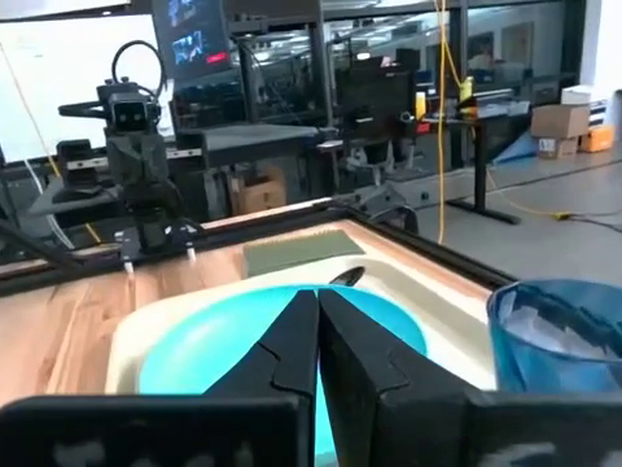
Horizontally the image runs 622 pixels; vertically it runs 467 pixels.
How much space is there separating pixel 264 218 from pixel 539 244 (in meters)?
2.486

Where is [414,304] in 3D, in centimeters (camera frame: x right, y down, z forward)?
(11.8, 8.1, 49.5)

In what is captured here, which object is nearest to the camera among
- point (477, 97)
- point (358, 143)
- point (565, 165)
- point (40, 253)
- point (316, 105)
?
point (40, 253)

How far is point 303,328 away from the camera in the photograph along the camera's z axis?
0.263ft

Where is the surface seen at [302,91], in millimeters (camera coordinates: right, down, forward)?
(-78, -1233, 3662)

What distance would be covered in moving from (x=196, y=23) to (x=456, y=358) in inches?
45.37

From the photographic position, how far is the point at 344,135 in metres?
2.473

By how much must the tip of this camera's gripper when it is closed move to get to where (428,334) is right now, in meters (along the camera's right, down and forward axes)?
(0.116, 0.083, 0.327)

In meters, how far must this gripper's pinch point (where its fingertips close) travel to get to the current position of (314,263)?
0.486

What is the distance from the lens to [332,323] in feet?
0.277

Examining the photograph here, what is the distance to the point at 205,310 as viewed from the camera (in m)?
0.448

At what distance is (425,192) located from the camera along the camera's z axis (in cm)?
402.7

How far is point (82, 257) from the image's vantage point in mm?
689

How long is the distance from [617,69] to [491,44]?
1.477m

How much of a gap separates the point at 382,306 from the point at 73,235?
895mm

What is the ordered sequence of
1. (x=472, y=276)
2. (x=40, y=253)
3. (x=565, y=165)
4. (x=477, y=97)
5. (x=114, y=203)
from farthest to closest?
(x=565, y=165) → (x=477, y=97) → (x=114, y=203) → (x=40, y=253) → (x=472, y=276)

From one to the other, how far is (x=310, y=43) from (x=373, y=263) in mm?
3432

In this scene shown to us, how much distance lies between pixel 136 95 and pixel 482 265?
508mm

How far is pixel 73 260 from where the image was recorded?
671 millimetres

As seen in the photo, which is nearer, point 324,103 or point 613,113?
point 324,103

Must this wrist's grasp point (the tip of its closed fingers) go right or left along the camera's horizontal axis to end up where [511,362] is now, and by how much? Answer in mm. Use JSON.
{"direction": "right", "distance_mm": 103}

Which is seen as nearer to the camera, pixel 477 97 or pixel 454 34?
pixel 477 97

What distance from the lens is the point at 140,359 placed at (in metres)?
0.432

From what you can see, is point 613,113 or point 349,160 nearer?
point 349,160

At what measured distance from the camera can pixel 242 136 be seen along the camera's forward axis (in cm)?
127.0

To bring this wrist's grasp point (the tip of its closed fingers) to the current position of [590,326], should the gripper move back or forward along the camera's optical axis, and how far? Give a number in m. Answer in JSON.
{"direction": "forward", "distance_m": 0.168}

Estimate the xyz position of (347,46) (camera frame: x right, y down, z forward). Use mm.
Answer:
(332, -1715, 3882)
